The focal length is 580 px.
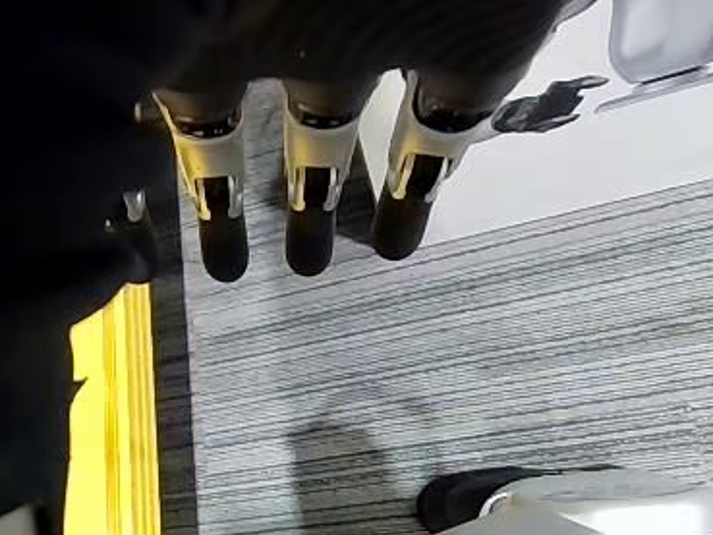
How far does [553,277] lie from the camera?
22.70 inches

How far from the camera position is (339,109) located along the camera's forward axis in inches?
4.55

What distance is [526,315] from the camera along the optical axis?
569 millimetres

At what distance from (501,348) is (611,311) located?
9.7 cm

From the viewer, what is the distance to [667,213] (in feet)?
1.89

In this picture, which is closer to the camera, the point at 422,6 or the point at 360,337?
the point at 422,6

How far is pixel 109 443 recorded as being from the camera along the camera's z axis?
1.319 ft

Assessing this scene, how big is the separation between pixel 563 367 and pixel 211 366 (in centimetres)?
35.2

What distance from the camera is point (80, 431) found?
1.317 feet

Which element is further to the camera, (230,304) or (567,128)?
(230,304)

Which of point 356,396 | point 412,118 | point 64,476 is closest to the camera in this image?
point 64,476

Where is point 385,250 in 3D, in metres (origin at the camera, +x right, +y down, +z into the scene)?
(0.007, -0.004, 0.167)

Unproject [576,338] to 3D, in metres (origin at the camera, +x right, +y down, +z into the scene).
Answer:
(0.194, 0.066, 0.550)

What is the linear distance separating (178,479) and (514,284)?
15.67 inches

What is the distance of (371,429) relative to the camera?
562 mm

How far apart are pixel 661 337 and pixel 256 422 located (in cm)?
38.1

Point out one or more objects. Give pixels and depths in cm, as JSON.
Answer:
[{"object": "grey floor", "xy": [540, 358], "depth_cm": 55.1}]

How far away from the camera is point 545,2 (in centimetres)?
7.3
